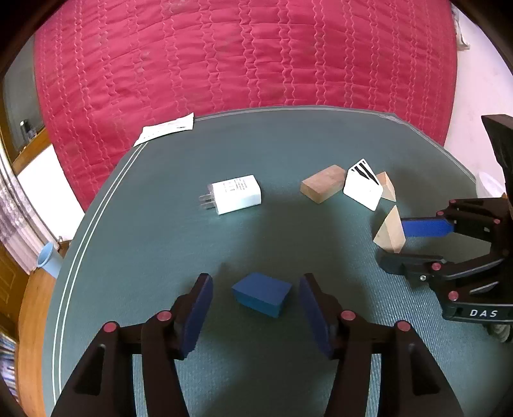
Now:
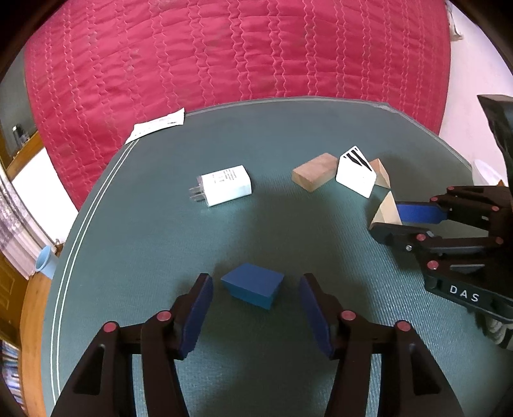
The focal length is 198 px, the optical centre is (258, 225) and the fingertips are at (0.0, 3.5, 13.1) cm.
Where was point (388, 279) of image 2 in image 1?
[391, 290]
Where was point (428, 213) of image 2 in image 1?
[435, 227]
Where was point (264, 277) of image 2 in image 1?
[272, 287]
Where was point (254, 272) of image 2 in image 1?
[262, 280]
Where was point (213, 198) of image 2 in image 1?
[223, 206]
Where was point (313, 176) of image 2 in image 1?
[321, 188]
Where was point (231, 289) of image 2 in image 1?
[240, 297]
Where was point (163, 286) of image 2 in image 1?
[168, 290]
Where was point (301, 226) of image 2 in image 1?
[308, 237]
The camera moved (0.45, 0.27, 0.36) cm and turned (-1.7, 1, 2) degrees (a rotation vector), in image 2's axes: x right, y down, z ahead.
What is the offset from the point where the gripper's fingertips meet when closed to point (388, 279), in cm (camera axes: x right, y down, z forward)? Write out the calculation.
In image 1: (391, 290)
Lens distortion: too large to triangulate
Depth ≈ 12.3 cm
Right of the camera ≈ 9.9 cm
Down from the camera ≈ 4.1 cm
Offset = (right, down, depth) - fingertips = (9.9, 4.1, 12.3) - (0.0, 3.5, 13.1) = (9.9, 0.6, -0.8) cm
Would closing now pinch that exact spot? no
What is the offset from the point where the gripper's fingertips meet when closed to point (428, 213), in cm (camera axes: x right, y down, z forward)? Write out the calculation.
In image 1: (435, 227)
Lens distortion: too large to triangulate
Depth ≈ 12.1 cm
Right of the camera ≈ 14.3 cm
Down from the camera ≈ -1.1 cm
Offset = (right, down, depth) - fingertips = (14.3, -1.1, 12.1) - (0.0, 3.5, 13.1) = (14.3, -4.6, -1.0) cm
Would closing now pinch that exact spot? no
